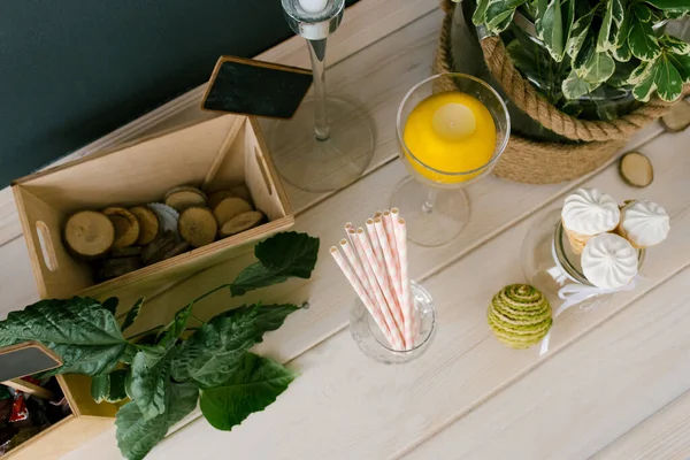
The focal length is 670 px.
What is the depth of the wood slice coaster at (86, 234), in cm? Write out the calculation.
Opposite edges: (64, 234), (114, 234)
Physical size: about 6.7 cm
Apparent size = 114 - 64 = 50 px
Depth = focal length * physical size / apparent size = 670 * 6.7 / 50 = 89.8 cm
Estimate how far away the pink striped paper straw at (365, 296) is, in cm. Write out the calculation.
Opposite edges: (331, 246), (399, 350)
Physical size: about 13.2 cm
Apparent size = sqrt((399 - 331)^2 + (350 - 246)^2) = 124 px
Depth = focal length * physical size / apparent size = 670 * 13.2 / 124 = 71.3 cm
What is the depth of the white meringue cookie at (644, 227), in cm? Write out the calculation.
Opposite edges: (619, 227), (670, 227)
Physical size: about 5.6 cm
Apparent size = 670 - 619 = 51 px
Depth = focal length * physical size / apparent size = 670 * 5.6 / 51 = 73.6 cm
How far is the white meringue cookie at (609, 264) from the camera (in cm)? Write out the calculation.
Opposite edges: (580, 261), (638, 261)
Physical size: about 6.3 cm
Apparent size = 638 - 580 = 58 px
Depth = focal length * physical size / apparent size = 670 * 6.3 / 58 = 72.8 cm
